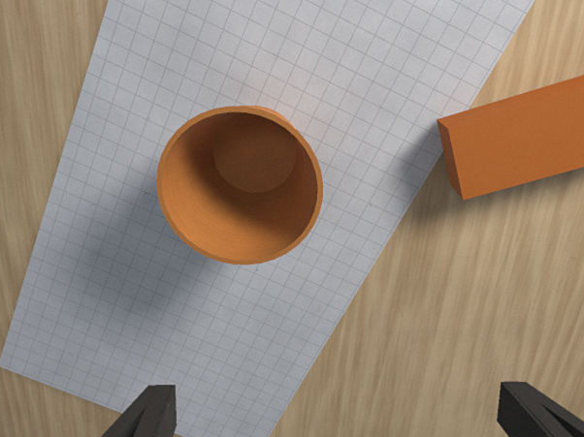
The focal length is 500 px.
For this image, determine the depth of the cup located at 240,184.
Around 14.0 inches.

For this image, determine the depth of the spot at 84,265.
Around 15.3 inches.

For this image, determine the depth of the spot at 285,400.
Around 17.1 inches.

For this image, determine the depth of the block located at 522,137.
Around 12.2 inches.

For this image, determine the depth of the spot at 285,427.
Around 17.6 inches.

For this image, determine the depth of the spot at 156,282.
Around 15.5 inches.

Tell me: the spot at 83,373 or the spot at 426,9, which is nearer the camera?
The spot at 426,9.

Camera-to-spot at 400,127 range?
Around 13.4 inches.

